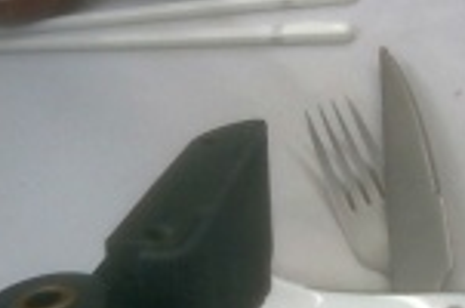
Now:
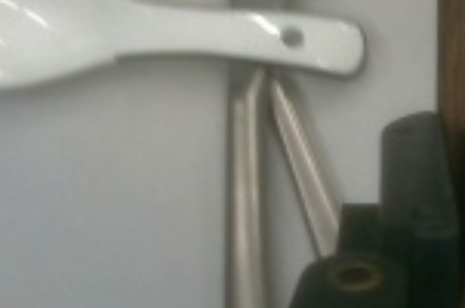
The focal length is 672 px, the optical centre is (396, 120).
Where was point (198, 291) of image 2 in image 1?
out of view
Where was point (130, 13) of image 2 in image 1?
[310, 303]
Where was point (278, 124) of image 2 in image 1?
out of view
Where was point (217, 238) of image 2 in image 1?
out of view
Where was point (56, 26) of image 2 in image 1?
out of view
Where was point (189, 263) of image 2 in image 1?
out of view
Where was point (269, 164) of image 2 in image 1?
out of view
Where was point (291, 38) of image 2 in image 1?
out of view
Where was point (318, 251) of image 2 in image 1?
out of view
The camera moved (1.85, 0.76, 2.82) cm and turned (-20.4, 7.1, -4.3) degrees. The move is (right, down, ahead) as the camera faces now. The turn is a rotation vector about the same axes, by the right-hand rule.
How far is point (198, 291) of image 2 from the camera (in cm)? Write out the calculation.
Same point in image 1: out of view, so can't triangulate
Estimated depth ≈ 18.4 cm
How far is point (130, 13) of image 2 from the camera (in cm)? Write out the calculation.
Same point in image 1: (310, 303)
Lens distortion: small
With the camera's turn undone = (310, 303) rotated by (20.4, -7.1, 4.3) degrees = (222, 51)
Parallax in x = 222 − 130 = 92 px
Pixels from centre = 222 − 396 = -174 px
Depth = (focal length × move right − pixels from centre × move ahead) / parallax = (672 × 1.85 − (-174) × 2.82) / 92 = (1243.2 − (-490.68)) / 92 = 1733.88 / 92 = 18.8 cm
